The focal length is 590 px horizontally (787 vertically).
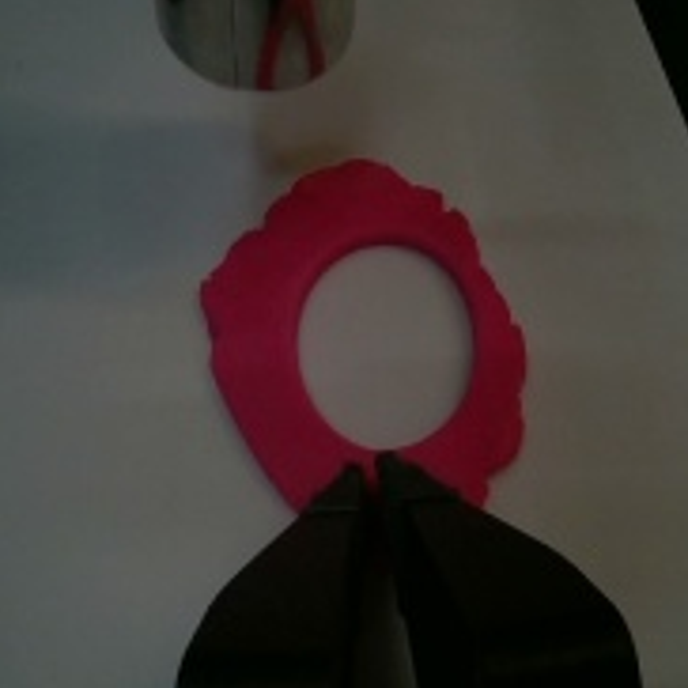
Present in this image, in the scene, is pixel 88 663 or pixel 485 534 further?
pixel 88 663

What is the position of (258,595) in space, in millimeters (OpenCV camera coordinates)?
(-12, 27, 85)

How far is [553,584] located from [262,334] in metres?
0.11

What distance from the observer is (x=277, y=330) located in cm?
17.7

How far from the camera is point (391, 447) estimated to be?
0.530 ft

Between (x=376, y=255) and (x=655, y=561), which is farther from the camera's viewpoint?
(x=376, y=255)

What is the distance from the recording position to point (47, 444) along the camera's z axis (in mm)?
172

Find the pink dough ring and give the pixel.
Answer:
(255, 289)

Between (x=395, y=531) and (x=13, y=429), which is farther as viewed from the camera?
(x=13, y=429)

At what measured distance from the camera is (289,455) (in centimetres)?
15.8

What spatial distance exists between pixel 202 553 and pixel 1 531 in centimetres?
5.7

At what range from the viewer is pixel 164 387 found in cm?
17.8

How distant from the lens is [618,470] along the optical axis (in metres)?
0.16

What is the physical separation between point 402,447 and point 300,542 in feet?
0.21

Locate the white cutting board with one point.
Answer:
(648, 213)

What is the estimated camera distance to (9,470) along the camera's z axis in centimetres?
16.9

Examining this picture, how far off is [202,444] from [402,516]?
74 millimetres

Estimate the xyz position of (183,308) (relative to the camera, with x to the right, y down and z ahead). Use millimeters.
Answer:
(-51, -8, 190)

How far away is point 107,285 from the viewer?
7.69 inches
